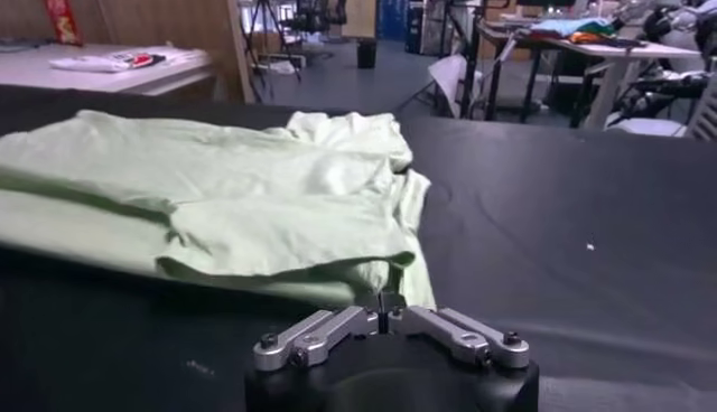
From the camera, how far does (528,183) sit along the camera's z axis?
1.347 ft

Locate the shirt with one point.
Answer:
[247, 212]

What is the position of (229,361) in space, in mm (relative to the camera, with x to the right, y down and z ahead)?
(-79, 89, 220)

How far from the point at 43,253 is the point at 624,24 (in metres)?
3.256

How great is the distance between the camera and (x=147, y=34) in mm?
1411

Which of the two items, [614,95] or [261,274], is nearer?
[261,274]

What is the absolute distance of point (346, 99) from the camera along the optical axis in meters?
3.704

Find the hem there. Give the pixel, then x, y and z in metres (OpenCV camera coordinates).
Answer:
(415, 289), at (0.038, 0.054, 0.257)

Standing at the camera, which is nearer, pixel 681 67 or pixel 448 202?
pixel 448 202

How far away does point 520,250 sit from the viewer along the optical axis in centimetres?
30.8

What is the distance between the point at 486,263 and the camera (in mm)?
294

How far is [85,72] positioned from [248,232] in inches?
36.58

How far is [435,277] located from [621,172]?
31.0 cm

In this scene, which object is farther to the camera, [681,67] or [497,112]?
[497,112]

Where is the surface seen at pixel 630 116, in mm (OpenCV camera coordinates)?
(1233, -436, 1669)

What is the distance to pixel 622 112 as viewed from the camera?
1.686 metres

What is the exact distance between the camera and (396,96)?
3.747 meters

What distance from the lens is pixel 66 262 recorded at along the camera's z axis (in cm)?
29.4

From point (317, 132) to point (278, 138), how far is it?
0.199ft
